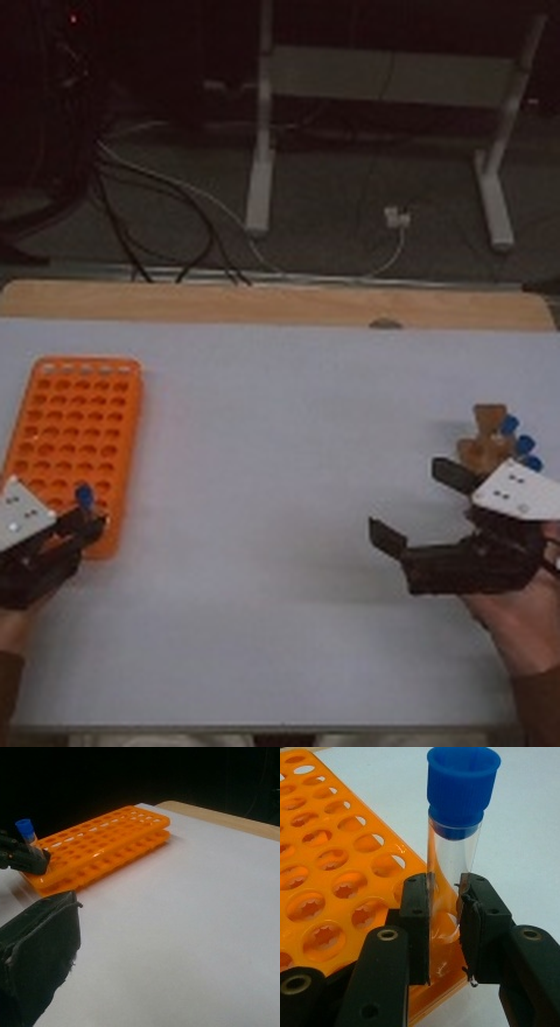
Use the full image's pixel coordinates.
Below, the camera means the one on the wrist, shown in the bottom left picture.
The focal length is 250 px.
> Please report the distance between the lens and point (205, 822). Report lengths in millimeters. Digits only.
516
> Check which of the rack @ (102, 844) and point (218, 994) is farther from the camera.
rack @ (102, 844)
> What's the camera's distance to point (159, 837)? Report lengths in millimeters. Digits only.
449
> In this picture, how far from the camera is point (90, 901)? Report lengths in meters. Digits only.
0.367
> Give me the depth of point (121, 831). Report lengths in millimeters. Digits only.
422
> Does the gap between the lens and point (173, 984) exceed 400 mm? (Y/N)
N
